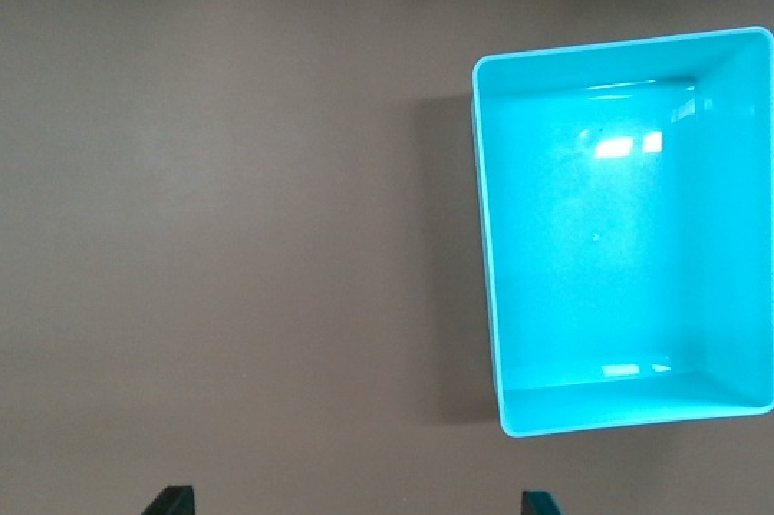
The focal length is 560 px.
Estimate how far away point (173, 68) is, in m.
0.548
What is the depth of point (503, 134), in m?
0.550
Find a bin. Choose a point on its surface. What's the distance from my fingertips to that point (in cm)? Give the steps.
Where the fingertips would meet: pixel (363, 502), depth ≈ 16.4 cm
Bin: pixel (626, 227), depth ≈ 55.9 cm
Ahead = object depth - fingertip depth = 55.9 - 16.4 = 39.5 cm
Right of the fingertips ≈ 24.0 cm
Down from the fingertips ≈ -13.4 cm
Straight-line distance = sqrt(ahead^2 + right^2 + down^2) = sqrt(39.5^2 + 24.0^2 + (-13.4)^2) = 48.1 cm
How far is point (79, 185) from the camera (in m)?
0.564
